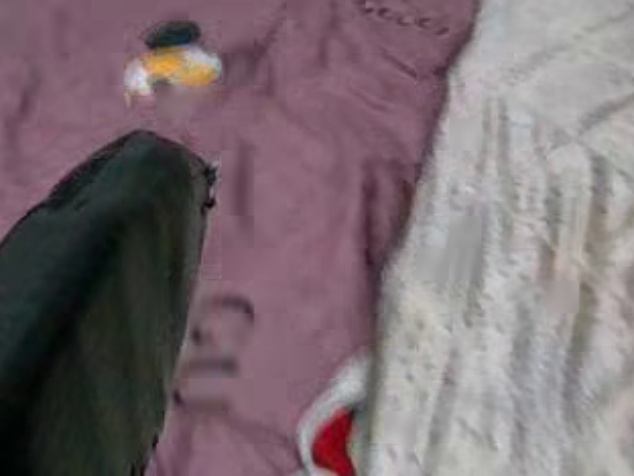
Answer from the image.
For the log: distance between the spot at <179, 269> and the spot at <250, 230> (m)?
0.523 metres
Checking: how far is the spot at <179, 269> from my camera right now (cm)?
9.6 centimetres
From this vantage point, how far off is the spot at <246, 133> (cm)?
70.2 centimetres
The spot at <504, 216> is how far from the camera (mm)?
608 millimetres
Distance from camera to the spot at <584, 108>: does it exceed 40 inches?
no
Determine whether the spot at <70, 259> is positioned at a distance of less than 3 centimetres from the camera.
no
